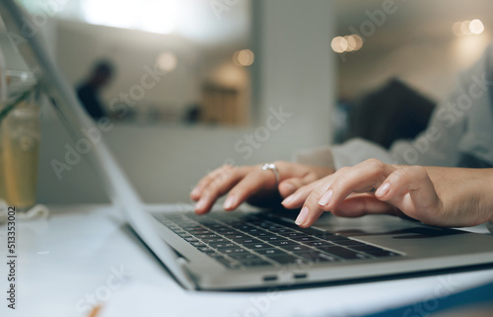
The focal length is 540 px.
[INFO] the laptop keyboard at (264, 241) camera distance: 15 in
